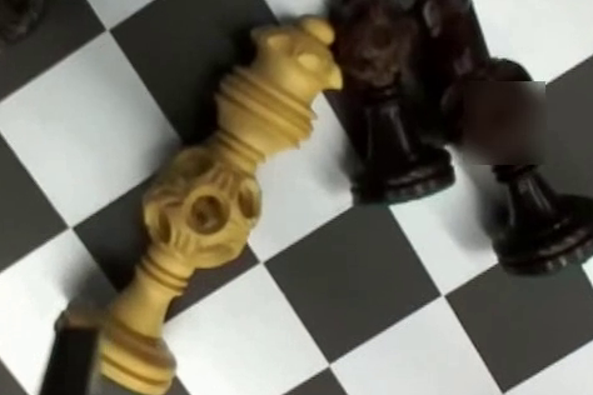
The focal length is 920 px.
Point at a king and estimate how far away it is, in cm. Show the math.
Position in the image: (205, 198)
Edge pixels: (108, 376), (312, 18)
Apparent size = sqrt((312 - 108)^2 + (376 - 18)^2) = 412 px
True size ≈ 10.4 cm
Depth = focal length * true size / apparent size = 920 * 10.4 / 412 = 23.2 cm
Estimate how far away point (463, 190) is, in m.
0.260
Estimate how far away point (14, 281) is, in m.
0.258
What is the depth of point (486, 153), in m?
0.239
